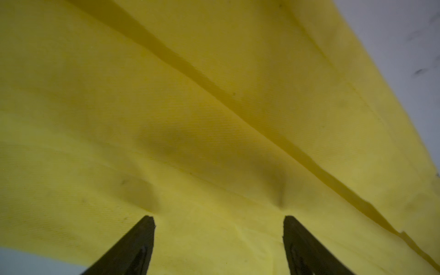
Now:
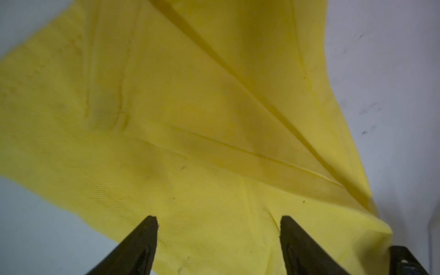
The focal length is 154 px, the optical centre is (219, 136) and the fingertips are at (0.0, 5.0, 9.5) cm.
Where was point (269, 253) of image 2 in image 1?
[272, 261]
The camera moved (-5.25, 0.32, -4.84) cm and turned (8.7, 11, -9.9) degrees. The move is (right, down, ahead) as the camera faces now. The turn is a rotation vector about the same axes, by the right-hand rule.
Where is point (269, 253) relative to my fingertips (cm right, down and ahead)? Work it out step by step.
In image 1: (272, 261)
Lens distortion: small
Corrected for the turn = (272, 261) rotated by (-8.7, -11, 9.9) degrees = (220, 306)
Parallax in y = 306 − 253 = 53 px
Pixels from centre = 306 − 136 = 170 px
Depth = (focal length × move down − pixels from centre × move ahead) / parallax = (154 × 0.32 − 170 × (-4.84)) / 53 = (49.28 − (-822.8)) / 53 = 872.08 / 53 = 16.5 cm
Right of the camera ≈ 5.4 cm
Down from the camera ≈ 11.7 cm
From the fingertips = (right, down, depth) − fingertips = (5.4, 11.7, 16.5) − (0.0, 5.0, 9.5) = (5.4, 6.7, 7.0) cm
Between the fingers? no
